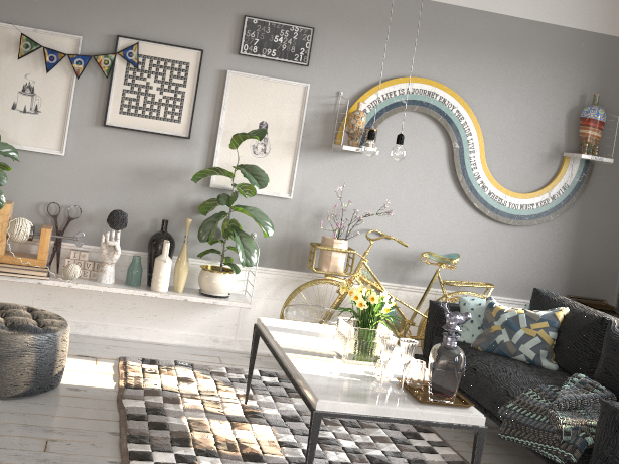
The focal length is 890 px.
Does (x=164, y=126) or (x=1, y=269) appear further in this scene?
(x=164, y=126)

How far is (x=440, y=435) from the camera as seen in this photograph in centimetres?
507

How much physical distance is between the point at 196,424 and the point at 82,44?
105 inches

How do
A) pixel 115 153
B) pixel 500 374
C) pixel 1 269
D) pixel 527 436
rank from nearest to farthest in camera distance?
pixel 527 436 < pixel 500 374 < pixel 1 269 < pixel 115 153

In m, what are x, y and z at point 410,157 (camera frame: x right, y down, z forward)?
(0.72, -0.53, 6.33)

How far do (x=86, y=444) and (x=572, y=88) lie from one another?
433cm

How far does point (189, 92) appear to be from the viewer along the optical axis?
5.91 m

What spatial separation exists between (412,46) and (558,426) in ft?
10.1

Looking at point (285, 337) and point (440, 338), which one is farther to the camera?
point (440, 338)

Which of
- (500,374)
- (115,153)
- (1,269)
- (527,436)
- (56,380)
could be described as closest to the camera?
(527,436)

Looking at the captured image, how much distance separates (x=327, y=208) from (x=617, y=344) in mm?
2208

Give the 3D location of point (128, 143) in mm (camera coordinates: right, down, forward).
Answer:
(-1209, -591, 5887)

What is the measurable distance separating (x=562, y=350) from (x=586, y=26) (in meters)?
2.57

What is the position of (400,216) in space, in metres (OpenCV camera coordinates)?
(0.64, -0.11, 6.37)

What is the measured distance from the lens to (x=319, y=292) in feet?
20.7

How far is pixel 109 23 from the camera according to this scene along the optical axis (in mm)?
5755

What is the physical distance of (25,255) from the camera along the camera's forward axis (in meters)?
5.69

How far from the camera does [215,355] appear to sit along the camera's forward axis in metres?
5.99

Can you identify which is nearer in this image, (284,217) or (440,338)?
(440,338)

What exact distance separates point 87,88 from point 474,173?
278cm

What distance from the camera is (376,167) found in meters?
6.29

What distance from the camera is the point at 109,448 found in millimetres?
4065

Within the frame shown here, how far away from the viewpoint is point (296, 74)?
607cm
